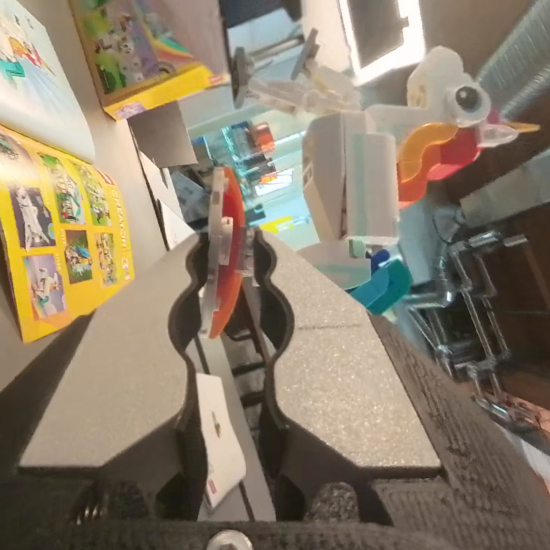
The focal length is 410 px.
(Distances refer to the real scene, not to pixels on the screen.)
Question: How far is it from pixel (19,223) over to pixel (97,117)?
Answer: roughly 25.9 centimetres

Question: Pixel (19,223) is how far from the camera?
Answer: roughly 19.4 centimetres

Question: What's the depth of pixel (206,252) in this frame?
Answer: roughly 12.5 centimetres

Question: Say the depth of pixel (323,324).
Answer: roughly 9.4 centimetres

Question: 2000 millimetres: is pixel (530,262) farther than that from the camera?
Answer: yes

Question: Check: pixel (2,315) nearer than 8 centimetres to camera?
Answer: no

